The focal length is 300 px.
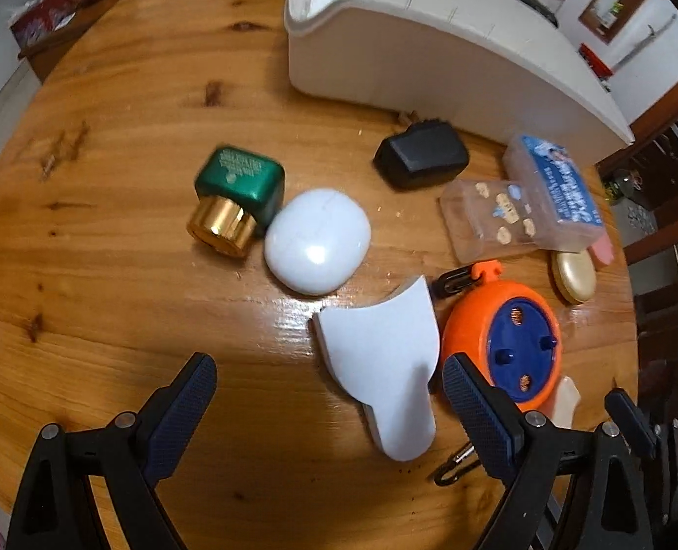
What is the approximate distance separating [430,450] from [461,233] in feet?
0.401

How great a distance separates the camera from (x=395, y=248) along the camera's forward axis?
0.540 ft

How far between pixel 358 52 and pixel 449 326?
0.158m

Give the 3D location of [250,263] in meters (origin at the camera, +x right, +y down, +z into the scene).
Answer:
(-0.044, -0.006, 0.146)

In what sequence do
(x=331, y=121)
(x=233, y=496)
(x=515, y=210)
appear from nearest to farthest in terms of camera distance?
1. (x=233, y=496)
2. (x=515, y=210)
3. (x=331, y=121)

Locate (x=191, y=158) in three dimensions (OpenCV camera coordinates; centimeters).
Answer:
(-8.7, -7.0, 15.6)

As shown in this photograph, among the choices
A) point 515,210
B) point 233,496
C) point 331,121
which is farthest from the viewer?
point 331,121

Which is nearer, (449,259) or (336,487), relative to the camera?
(336,487)

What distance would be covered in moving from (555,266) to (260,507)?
0.783 ft

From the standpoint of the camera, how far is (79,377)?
0.110 m

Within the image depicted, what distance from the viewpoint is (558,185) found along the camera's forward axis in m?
0.158

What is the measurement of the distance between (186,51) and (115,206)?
6.21 inches

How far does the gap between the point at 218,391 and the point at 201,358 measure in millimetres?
39

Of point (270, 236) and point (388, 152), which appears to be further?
point (388, 152)

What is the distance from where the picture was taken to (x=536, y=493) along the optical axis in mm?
41

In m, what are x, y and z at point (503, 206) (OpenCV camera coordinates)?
(0.097, -0.040, 0.156)

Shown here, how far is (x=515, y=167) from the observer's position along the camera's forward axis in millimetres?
186

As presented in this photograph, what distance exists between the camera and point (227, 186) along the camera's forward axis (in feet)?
0.382

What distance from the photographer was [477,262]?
0.164 metres

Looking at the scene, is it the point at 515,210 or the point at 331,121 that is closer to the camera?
the point at 515,210

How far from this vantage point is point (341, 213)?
140mm

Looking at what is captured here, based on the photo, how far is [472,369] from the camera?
9.5 centimetres

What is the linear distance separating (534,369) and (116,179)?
0.260 m
